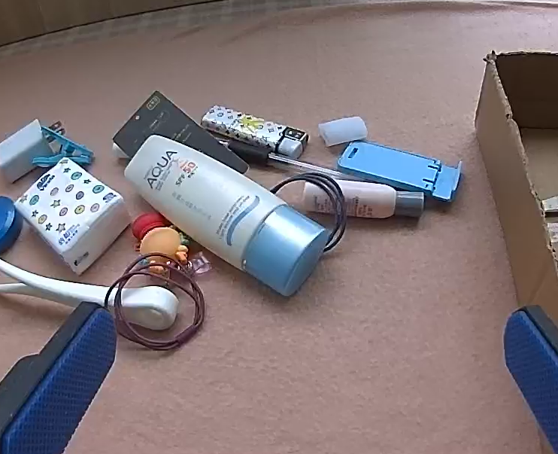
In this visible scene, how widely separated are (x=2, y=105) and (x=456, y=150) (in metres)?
0.435

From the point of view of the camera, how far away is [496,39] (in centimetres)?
37.1

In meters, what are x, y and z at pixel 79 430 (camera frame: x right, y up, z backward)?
(-0.109, -0.113, -0.221)

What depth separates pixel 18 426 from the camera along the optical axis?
0.223 ft

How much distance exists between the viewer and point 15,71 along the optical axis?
1.480ft

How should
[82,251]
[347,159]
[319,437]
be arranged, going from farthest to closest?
[347,159]
[82,251]
[319,437]

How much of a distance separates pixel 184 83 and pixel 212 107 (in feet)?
0.155

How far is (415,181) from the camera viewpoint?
0.278 meters

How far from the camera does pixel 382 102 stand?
1.107ft

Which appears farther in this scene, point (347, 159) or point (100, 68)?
point (100, 68)

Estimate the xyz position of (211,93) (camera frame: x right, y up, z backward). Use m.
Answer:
(-0.056, 0.108, -0.369)

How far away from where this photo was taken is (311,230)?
0.243 meters

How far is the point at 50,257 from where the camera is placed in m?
0.291

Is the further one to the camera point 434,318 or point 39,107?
point 39,107

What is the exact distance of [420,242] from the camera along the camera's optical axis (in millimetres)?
264

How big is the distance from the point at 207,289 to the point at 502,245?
17.5 cm

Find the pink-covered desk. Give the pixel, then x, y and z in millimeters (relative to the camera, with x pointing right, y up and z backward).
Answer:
(307, 404), at (13, -89, -219)

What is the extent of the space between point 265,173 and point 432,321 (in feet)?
0.481
